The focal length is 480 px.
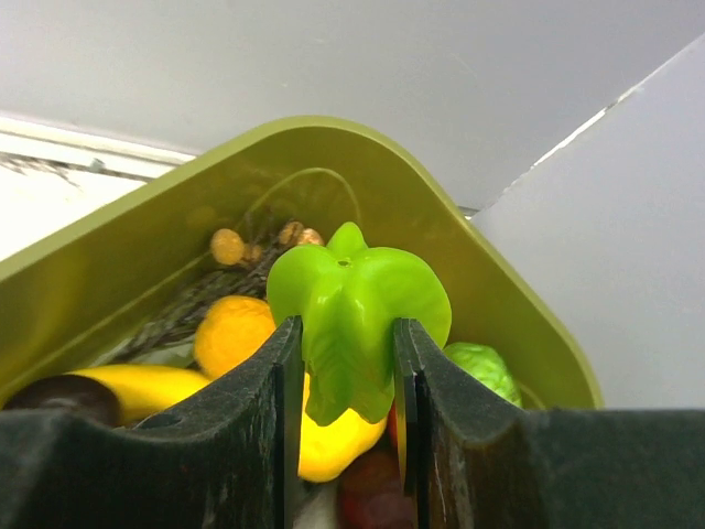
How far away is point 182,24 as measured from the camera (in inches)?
12.31

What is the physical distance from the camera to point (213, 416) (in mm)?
76

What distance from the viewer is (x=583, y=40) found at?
0.319 metres

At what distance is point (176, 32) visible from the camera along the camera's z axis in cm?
31.9

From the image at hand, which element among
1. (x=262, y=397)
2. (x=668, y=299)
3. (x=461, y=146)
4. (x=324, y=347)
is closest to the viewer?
(x=262, y=397)

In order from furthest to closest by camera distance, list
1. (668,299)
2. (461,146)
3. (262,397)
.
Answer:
(461,146)
(668,299)
(262,397)

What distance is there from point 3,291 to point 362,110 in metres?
0.279

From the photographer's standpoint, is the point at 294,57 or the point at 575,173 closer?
the point at 294,57

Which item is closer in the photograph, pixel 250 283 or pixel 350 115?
pixel 250 283

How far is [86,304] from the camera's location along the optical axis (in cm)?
25.6

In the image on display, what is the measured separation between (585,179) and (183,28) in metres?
0.325

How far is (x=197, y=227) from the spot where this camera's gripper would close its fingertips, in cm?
17.3

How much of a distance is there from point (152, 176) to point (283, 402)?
1.204ft

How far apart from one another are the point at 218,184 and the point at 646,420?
25.7 cm

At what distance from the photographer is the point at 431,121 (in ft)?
1.314

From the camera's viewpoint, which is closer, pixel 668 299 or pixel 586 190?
pixel 668 299

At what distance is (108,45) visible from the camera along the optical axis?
0.328m

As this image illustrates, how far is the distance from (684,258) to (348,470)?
0.852 feet

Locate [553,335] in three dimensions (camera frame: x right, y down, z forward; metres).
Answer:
(0.123, 0.043, 0.286)

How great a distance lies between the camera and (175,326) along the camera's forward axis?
0.336 meters

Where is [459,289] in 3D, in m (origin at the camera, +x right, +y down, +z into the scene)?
(0.074, 0.017, 0.324)

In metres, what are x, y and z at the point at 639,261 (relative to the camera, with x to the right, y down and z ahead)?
(0.207, -0.002, 0.333)

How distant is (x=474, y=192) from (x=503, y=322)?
0.737ft

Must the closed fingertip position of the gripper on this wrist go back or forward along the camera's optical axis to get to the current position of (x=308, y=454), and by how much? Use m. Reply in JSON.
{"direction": "forward", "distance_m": 0.138}

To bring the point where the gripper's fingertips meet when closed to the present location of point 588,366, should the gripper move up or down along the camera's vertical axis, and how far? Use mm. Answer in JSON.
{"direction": "down", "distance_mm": 42}

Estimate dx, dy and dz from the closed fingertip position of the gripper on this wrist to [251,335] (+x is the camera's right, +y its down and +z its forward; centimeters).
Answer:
(-6.2, 2.4, 14.6)

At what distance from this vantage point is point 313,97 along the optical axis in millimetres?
375
